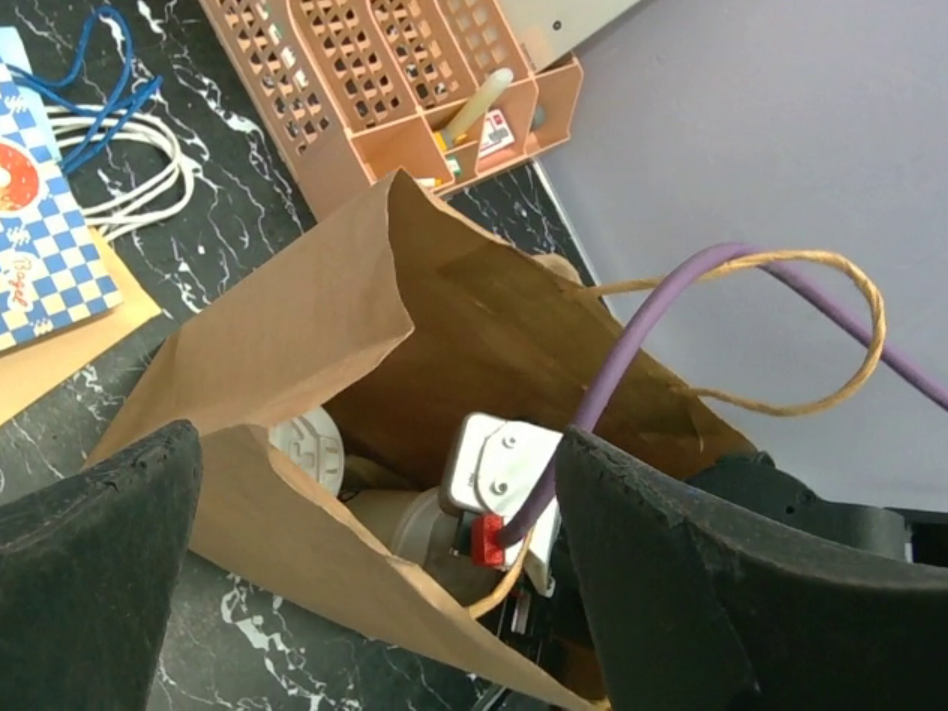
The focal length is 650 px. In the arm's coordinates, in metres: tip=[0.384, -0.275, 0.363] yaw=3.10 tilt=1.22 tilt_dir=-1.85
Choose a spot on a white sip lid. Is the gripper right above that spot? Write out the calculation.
White sip lid: at (302, 437)
Where the gripper would land: (257, 461)
Offset right in the image ~ 0.089 m
Offset up in the image ~ 0.034 m
Image right, in the arm's axes = (cos(yaw), sin(yaw)) = (cos(3.10), sin(3.10)) = (-0.999, 0.042)
Image up, in the arm's axes = (-sin(yaw), cos(yaw)) = (-0.042, -0.999)
Move = offset right * image right + offset up * image up = 0.089 * (-0.999, 0.042) + 0.034 * (-0.042, -0.999) = (-0.090, -0.030) m
New position = tip + move = (0.384, -0.275) + (-0.090, -0.030) = (0.294, -0.305) m
Length of the move = sqrt((-0.090)**2 + (-0.030)**2) = 0.095 m
Lined up (within 0.02 m)? 0.095 >= 0.02, so no
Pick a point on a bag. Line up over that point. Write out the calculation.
Bag: at (461, 354)
Where the gripper would land: (257, 461)
Offset right in the image ~ 0.125 m
Offset up in the image ~ 0.066 m
Image right, in the arm's axes = (cos(yaw), sin(yaw)) = (cos(3.10), sin(3.10)) = (-0.999, 0.042)
Image up, in the arm's axes = (-sin(yaw), cos(yaw)) = (-0.042, -0.999)
Move = offset right * image right + offset up * image up = 0.125 * (-0.999, 0.042) + 0.066 * (-0.042, -0.999) = (-0.128, -0.061) m
New position = tip + move = (0.384, -0.275) + (-0.128, -0.061) = (0.256, -0.336) m
Length of the move = sqrt((-0.128)**2 + (-0.061)**2) = 0.142 m
Already lined up (within 0.02 m)? 0.142 >= 0.02, so no
